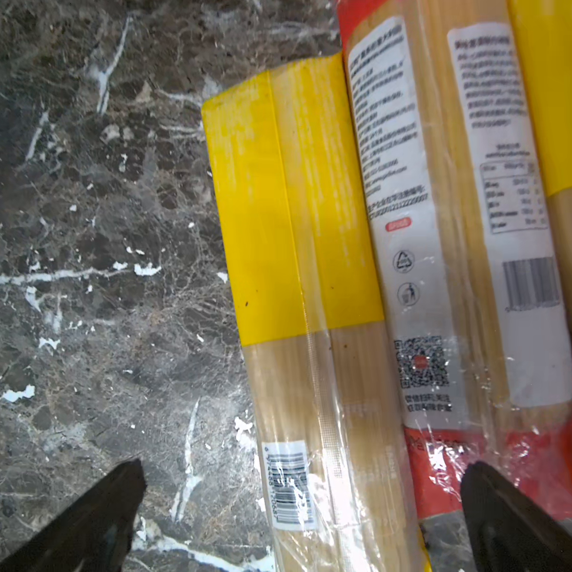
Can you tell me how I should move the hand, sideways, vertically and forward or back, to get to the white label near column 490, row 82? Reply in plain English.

The fingertips need to go 8.9 centimeters right, 10.3 centimeters up and 10.9 centimeters forward.

